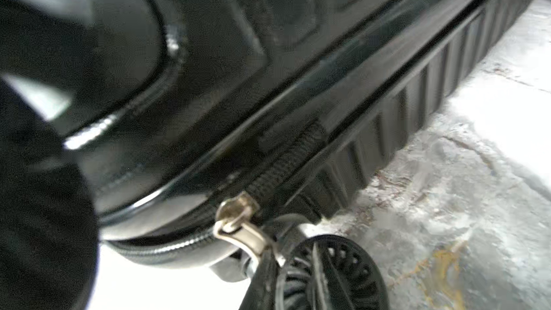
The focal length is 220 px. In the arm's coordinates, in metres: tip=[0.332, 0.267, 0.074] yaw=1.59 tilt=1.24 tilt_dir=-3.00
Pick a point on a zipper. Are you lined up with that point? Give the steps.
Zipper: at (289, 160)
Going straight down, the gripper lands at: (299, 263)
Gap right in the picture ≈ 0.007 m (as if seen from straight overhead; perspective puts the point's pixel left of the landing spot)
Gap up in the picture ≈ 0.026 m
Picture right, in the arm's axes = (cos(yaw), sin(yaw)) = (cos(1.59), sin(1.59)) = (-0.019, 1.000)
Picture up, in the arm's axes = (-sin(yaw), cos(yaw)) = (-1.000, -0.019)
Move = gap right × picture right + gap up × picture up = 0.007 × (-0.019, 1.000) + 0.026 × (-1.000, -0.019) = (-0.026, 0.007) m
Target = tip + move = (0.332, 0.267) + (-0.026, 0.007) = (0.306, 0.274) m
Distance to move = √((-0.026)² + 0.007²) = 0.027 m
Lined up (within 0.02 m)? 0.027 ≥ 0.02, so no
